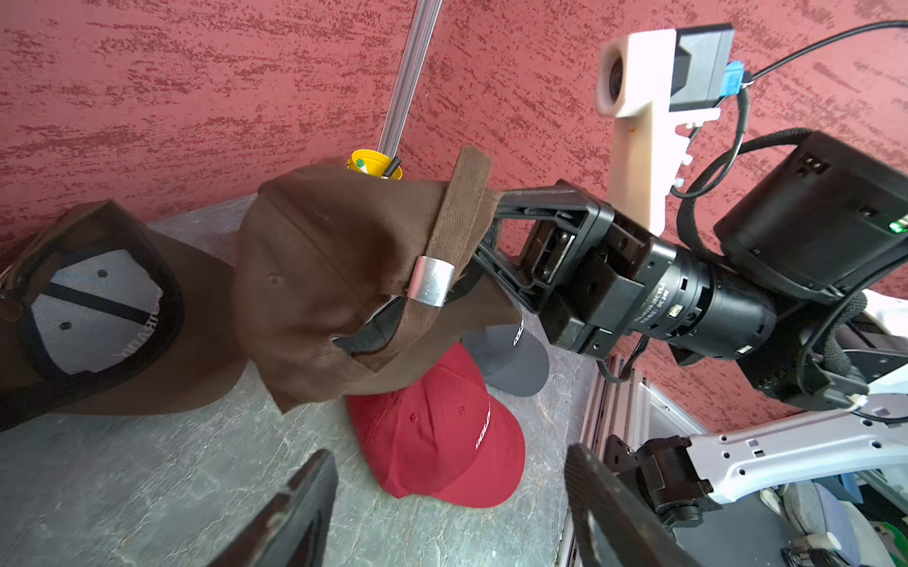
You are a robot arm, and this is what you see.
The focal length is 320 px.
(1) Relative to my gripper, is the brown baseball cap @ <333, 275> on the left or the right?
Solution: left
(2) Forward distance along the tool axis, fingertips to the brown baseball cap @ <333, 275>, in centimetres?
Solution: roughly 8.7 cm
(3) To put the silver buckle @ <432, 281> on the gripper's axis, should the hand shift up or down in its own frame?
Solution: up
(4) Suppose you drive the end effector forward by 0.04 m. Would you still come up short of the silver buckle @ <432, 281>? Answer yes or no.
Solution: yes
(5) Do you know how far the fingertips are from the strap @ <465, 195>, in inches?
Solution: roughly 4.2 in
